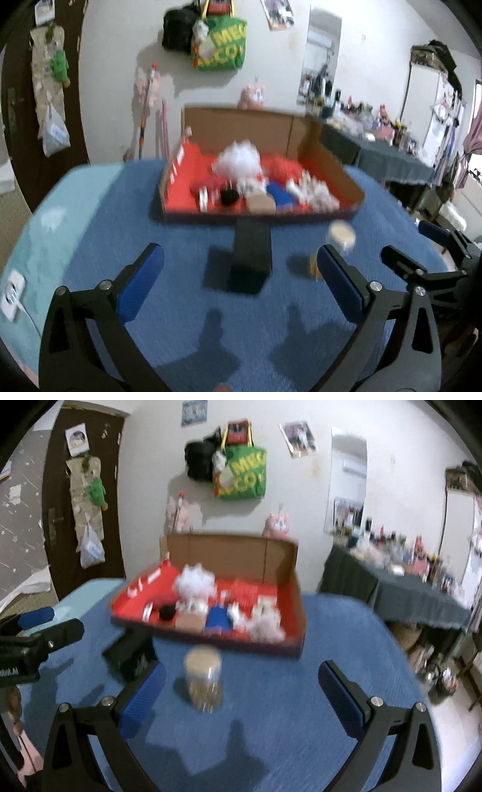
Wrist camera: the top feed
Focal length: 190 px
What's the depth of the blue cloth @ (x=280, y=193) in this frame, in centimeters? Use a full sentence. From the lens, the blue cloth @ (x=280, y=193) is about 35.3 cm away.
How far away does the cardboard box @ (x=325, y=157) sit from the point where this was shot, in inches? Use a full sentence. Relative to the camera, the cardboard box @ (x=325, y=157) sits at a depth of 16.9 in.
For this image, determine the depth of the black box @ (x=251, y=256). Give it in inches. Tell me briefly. The depth of the black box @ (x=251, y=256) is 7.1 in.
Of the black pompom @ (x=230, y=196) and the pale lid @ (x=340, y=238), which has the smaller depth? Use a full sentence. Depth-wise, of the black pompom @ (x=230, y=196) and the pale lid @ (x=340, y=238), the nearer is the pale lid.
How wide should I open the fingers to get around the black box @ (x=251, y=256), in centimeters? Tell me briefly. The black box @ (x=251, y=256) is roughly 4.1 cm across.
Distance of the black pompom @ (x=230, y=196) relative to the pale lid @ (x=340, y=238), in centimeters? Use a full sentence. In the real scene, the pale lid @ (x=340, y=238) and the black pompom @ (x=230, y=196) are separated by 18.8 cm, point to point.
